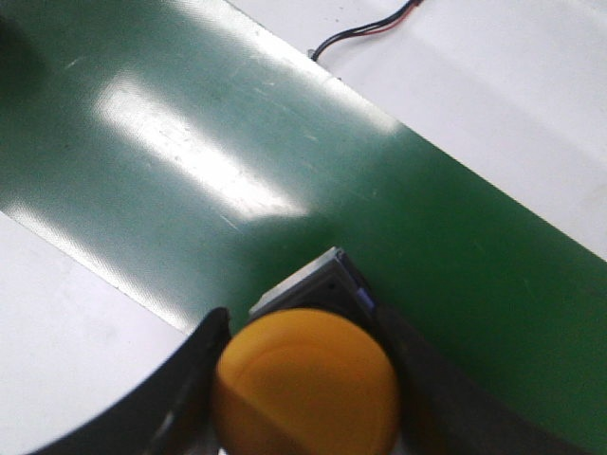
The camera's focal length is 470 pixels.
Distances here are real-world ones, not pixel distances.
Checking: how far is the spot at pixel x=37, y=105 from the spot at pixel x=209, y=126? roughly 0.083 metres
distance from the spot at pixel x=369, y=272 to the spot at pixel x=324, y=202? roughly 0.041 metres
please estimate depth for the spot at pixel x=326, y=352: roughly 0.087 metres
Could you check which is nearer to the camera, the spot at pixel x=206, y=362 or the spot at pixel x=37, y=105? the spot at pixel x=206, y=362
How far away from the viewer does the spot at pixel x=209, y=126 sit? roughly 0.230 metres
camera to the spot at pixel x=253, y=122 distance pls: roughly 0.231 metres
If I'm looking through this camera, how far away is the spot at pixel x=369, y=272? roughly 0.229 metres
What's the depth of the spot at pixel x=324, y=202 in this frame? roughly 0.231 metres
